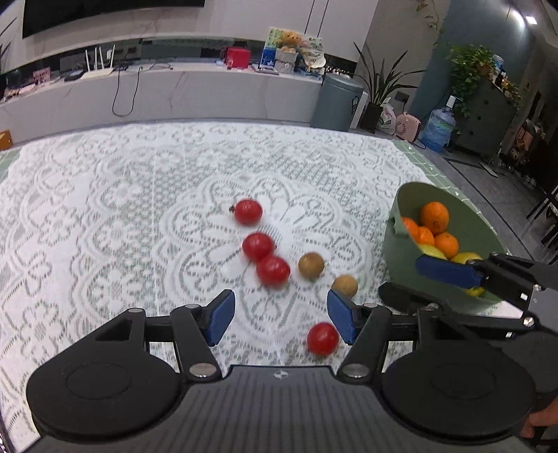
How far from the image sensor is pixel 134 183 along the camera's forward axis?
1.033ft

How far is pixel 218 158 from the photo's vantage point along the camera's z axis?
0.396 metres

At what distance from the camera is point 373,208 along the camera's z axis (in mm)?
392

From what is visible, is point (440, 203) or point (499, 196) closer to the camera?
point (440, 203)

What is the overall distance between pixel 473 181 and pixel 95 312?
264.6 cm

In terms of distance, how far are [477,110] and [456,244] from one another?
274.2 centimetres

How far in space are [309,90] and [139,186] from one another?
1.495m

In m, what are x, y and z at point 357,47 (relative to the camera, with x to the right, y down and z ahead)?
(0.592, -1.408, 1.545)

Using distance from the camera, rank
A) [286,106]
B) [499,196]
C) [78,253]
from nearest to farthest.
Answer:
[78,253], [286,106], [499,196]

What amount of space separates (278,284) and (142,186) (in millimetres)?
227

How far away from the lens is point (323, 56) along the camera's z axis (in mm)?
1493

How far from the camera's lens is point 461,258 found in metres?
0.282

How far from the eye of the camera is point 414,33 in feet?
4.863

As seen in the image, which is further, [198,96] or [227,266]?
[198,96]

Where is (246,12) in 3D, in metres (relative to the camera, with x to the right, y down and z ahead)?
(-0.207, -1.376, 1.175)

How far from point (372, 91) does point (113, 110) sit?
1.818 m

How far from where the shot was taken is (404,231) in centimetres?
23.1

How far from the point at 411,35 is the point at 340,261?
231.0 cm

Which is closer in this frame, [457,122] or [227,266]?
[227,266]

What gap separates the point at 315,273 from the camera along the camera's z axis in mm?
261

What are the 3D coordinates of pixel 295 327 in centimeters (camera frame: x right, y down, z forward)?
(1.4, 8.7, 23.0)

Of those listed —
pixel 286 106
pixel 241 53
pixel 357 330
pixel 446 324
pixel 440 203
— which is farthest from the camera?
pixel 286 106

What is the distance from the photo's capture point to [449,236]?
0.320 metres
